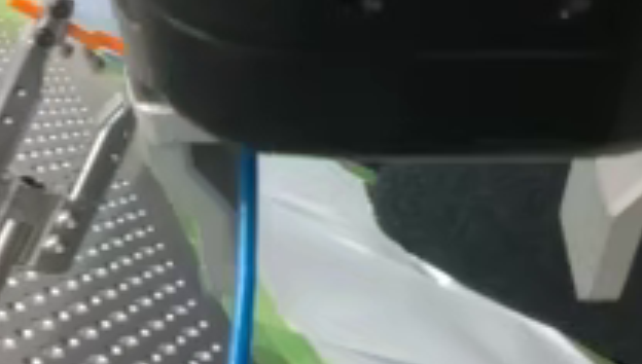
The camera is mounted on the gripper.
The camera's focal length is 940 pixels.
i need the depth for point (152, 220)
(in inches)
The depth is 22.5 inches.

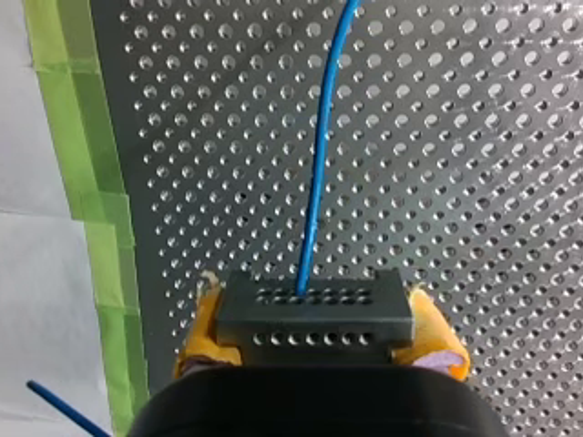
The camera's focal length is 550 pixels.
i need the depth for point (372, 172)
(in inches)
The depth is 15.9 inches.

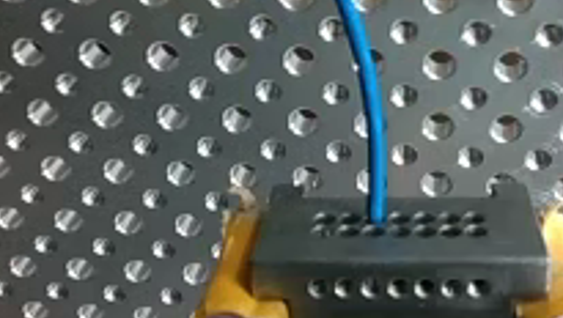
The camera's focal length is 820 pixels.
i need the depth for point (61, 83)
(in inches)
The depth is 10.2 inches.

